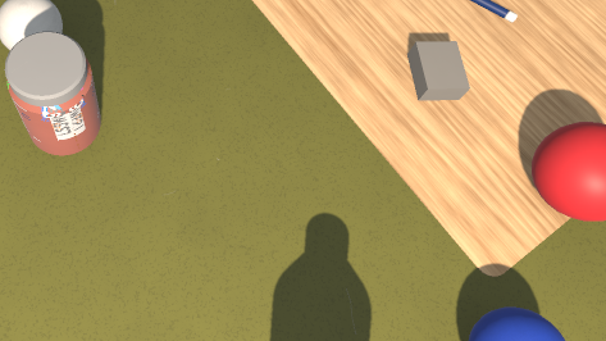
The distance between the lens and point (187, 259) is 0.475 metres.
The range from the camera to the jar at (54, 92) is 0.390 metres.
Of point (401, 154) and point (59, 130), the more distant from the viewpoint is point (401, 154).
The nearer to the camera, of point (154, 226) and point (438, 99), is point (154, 226).
